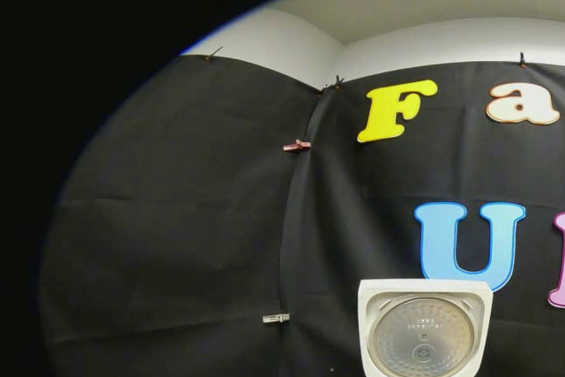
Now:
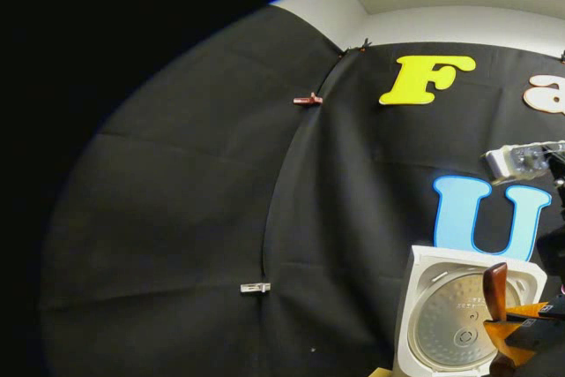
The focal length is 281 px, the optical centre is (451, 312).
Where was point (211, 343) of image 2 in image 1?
[240, 364]
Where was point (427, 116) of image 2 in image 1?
[402, 147]
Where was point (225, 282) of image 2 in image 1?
[248, 314]
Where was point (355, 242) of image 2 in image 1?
[354, 272]
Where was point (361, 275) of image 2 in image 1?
hidden
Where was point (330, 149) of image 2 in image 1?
[325, 191]
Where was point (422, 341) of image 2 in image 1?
[383, 358]
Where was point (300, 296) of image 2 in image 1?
[314, 323]
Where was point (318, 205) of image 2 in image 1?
[321, 242]
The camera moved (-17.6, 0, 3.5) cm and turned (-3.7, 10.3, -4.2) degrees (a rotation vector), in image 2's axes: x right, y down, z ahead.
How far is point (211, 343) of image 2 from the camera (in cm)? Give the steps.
In image 1: (240, 364)
Lens distortion: too large to triangulate
Depth by eye ≈ 58.6 cm
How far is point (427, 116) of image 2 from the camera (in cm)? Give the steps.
In image 1: (402, 147)
Lens distortion: too large to triangulate
Depth by eye ≈ 66.1 cm
